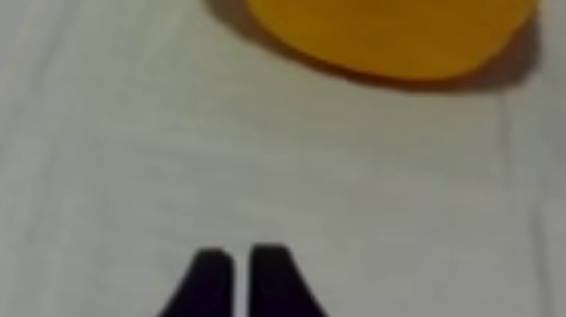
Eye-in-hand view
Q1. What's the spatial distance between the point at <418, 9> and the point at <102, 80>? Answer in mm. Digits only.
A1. 145

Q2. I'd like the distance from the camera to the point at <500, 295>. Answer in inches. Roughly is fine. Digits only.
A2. 12

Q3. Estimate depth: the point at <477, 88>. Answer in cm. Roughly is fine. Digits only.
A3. 38

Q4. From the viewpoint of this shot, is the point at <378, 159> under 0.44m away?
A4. yes

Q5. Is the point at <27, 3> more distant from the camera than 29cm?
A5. yes

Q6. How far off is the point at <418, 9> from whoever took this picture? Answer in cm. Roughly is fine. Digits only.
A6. 33

